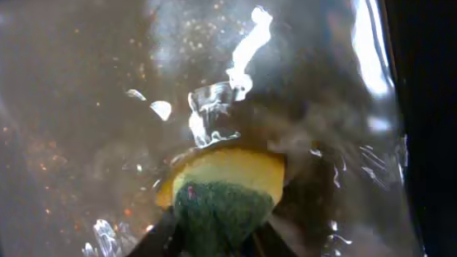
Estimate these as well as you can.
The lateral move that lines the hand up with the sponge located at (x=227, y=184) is 0.5 cm right.
